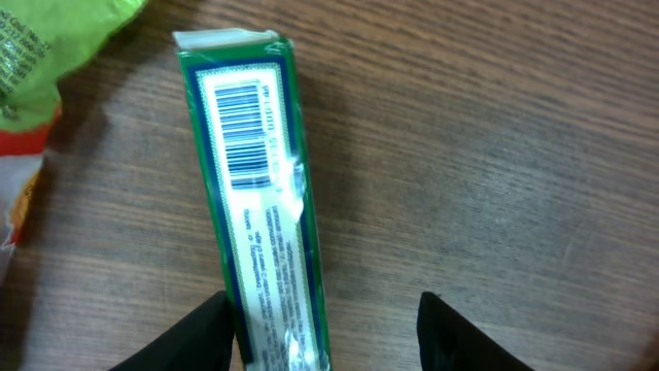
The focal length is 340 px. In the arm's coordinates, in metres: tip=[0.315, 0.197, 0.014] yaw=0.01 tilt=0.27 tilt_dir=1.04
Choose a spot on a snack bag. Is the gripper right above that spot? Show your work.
Snack bag: pixel (56, 31)
Spot straight below the gripper: (325, 307)
Gap right in the image ≈ -0.063 m
Gap up in the image ≈ 0.072 m
Image right, in the arm's axes = (cos(yaw), sin(yaw)) = (cos(0.01), sin(0.01)) = (1.000, 0.010)
Image up, in the arm's axes = (-sin(yaw), cos(yaw)) = (-0.010, 1.000)
Move = gap right × image right + gap up × image up = -0.063 × (1.000, 0.010) + 0.072 × (-0.010, 1.000) = (-0.064, 0.071) m
Target = tip + move = (0.315, 0.197) + (-0.064, 0.071) = (0.251, 0.268) m
Distance to move = √((-0.064)² + 0.071²) = 0.096 m
Lined up (within 0.02 m)? 0.096 ≥ 0.02, so no
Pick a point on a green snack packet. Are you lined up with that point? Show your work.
Green snack packet: pixel (237, 61)
Spot straight below the gripper: (325, 307)
Gap right in the image ≈ -0.020 m
Gap up in the image ≈ 0.063 m
Image right, in the arm's axes = (cos(yaw), sin(yaw)) = (cos(0.01), sin(0.01)) = (1.000, 0.010)
Image up, in the arm's axes = (-sin(yaw), cos(yaw)) = (-0.010, 1.000)
Move = gap right × image right + gap up × image up = -0.020 × (1.000, 0.010) + 0.063 × (-0.010, 1.000) = (-0.021, 0.063) m
Target = tip + move = (0.315, 0.197) + (-0.021, 0.063) = (0.294, 0.260) m
Distance to move = √((-0.021)² + 0.063²) = 0.066 m
Lined up (within 0.02 m)? 0.066 ≥ 0.02, so no
